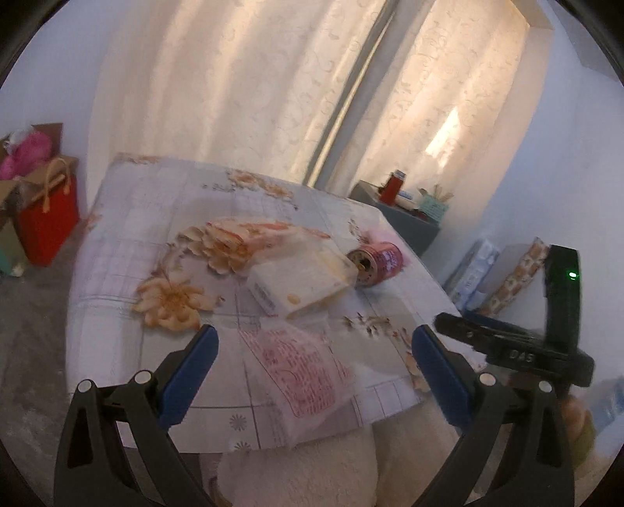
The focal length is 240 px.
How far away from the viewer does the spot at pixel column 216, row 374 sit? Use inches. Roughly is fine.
I'd estimate 7 inches.
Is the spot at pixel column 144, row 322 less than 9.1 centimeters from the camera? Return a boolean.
False
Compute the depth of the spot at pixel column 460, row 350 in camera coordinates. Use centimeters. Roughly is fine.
I'd say 33 centimeters.
